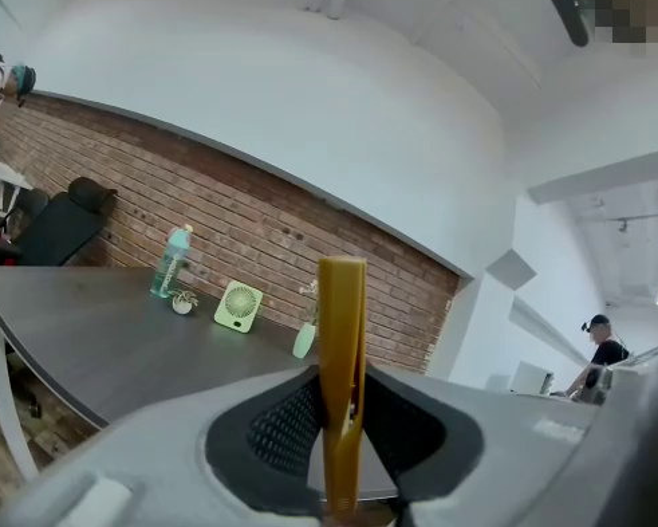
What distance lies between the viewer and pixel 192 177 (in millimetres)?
906

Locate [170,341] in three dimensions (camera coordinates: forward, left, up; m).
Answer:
(0.417, 0.394, -0.189)

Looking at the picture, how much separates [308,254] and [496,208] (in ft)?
4.195

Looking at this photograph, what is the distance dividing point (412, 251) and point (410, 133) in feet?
2.359

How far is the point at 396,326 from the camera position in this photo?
111.5cm

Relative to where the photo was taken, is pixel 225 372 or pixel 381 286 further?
pixel 381 286

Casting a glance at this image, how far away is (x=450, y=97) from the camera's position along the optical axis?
1.135 m

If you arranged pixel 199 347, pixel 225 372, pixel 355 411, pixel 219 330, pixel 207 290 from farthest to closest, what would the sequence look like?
pixel 207 290
pixel 219 330
pixel 199 347
pixel 225 372
pixel 355 411

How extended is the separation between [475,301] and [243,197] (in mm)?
1431

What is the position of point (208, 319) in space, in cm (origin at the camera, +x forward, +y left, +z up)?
(65.4, 42.9, -19.7)

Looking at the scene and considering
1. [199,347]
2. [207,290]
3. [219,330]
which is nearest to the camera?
[199,347]

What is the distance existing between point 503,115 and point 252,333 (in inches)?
105.22

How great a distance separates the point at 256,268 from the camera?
0.967 m

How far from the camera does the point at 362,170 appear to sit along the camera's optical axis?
954 mm

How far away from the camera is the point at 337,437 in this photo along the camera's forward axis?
89mm

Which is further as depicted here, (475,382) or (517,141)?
(517,141)

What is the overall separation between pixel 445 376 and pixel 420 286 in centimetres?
57.7

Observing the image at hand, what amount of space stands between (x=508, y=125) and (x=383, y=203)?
1.720m

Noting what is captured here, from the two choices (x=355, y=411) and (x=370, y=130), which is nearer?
(x=355, y=411)

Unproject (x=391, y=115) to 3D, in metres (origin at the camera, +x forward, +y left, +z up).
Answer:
(1.006, -0.356, 0.876)

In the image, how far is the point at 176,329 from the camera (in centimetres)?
48.5

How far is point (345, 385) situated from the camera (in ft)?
0.288

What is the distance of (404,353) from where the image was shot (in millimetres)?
1121
